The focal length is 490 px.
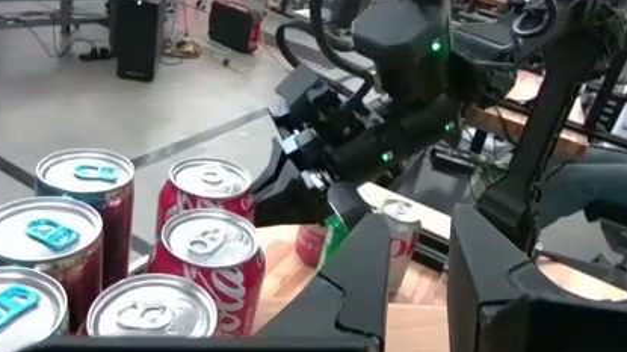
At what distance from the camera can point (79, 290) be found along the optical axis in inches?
9.19

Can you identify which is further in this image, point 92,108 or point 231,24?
point 231,24

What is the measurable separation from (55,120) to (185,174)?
274.8 centimetres

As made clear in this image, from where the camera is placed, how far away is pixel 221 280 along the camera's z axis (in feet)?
0.864

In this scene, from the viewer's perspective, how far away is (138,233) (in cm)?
204.1

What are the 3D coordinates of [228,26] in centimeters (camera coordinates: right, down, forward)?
(-76.3, -136.1, 443.7)

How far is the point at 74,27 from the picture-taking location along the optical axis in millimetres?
3793

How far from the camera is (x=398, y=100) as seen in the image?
1.234 ft

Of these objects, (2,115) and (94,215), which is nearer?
(94,215)

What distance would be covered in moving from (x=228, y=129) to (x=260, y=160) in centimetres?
42.7

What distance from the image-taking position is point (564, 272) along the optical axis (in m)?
0.820

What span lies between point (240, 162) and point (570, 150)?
1.731m

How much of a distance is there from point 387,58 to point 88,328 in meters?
0.246

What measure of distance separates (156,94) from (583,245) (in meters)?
2.721

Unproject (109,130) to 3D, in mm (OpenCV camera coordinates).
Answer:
(-1118, -252, 2751)

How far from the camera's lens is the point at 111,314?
216 mm

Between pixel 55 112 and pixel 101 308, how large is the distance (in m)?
2.937

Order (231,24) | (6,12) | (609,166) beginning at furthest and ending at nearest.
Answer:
(231,24) → (6,12) → (609,166)

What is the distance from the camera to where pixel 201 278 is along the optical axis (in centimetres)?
25.9

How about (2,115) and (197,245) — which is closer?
(197,245)

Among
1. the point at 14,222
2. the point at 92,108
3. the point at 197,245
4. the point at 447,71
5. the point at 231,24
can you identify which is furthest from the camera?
the point at 231,24

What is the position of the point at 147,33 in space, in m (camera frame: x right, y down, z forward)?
(-1.127, -0.969, 3.355)

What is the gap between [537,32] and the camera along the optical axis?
0.445m
